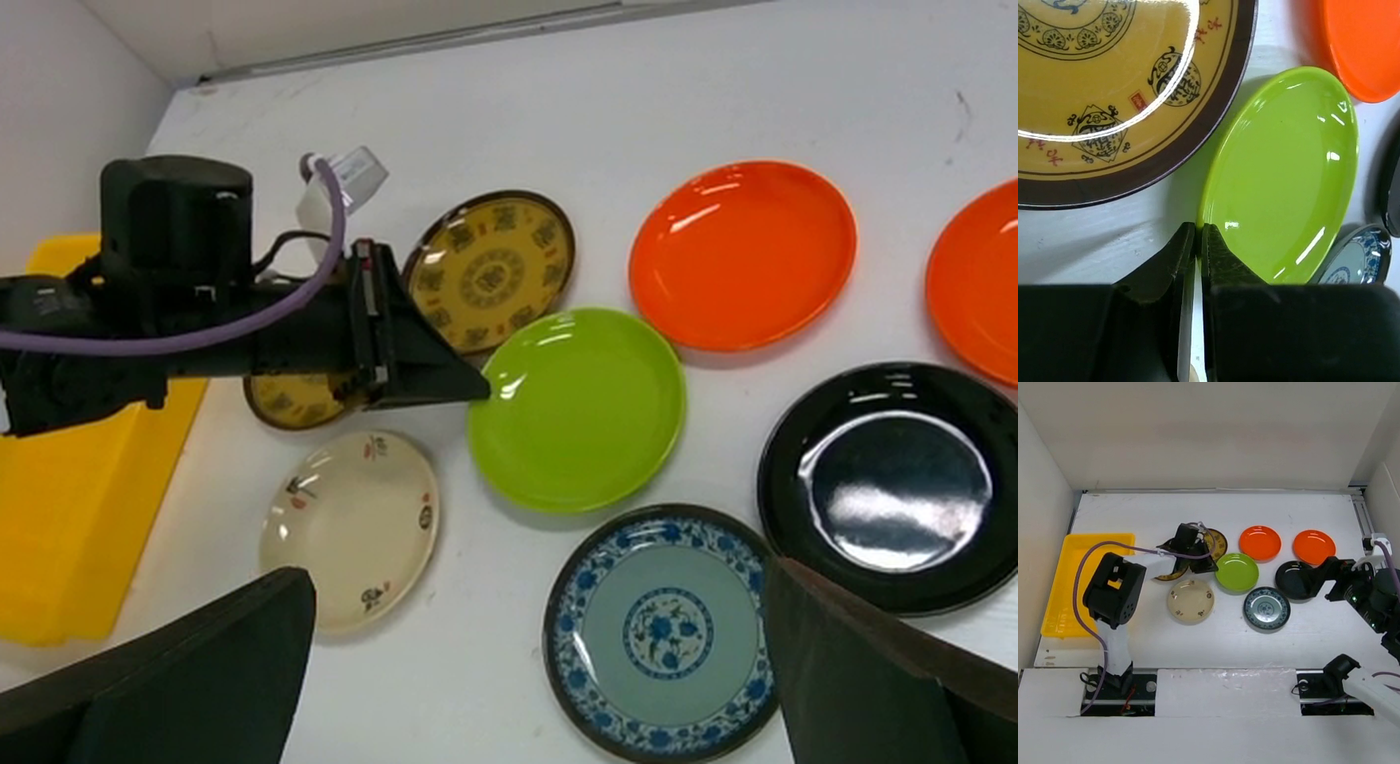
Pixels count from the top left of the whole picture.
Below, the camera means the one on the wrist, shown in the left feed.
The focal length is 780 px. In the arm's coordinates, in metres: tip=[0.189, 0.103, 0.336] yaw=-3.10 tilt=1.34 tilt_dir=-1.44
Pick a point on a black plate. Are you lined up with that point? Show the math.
Black plate: at (904, 485)
Spot straight below the gripper: (769, 753)
Gap right in the picture: about 0.093 m
Gap up in the picture: about 0.138 m
Picture right, in the arm's axes = (cos(yaw), sin(yaw)) = (cos(-3.10), sin(-3.10)) = (-0.999, -0.042)
Picture up, in the arm's axes = (-sin(yaw), cos(yaw)) = (0.042, -0.999)
Move = gap right * picture right + gap up * picture up = 0.093 * (-0.999, -0.042) + 0.138 * (0.042, -0.999) = (-0.087, -0.142) m
Target = tip + move = (0.189, 0.103) + (-0.087, -0.142) = (0.102, -0.039) m
Distance to move = sqrt((-0.087)^2 + (-0.142)^2) = 0.167 m
Lined up (within 0.02 m)? 0.167 >= 0.02, so no
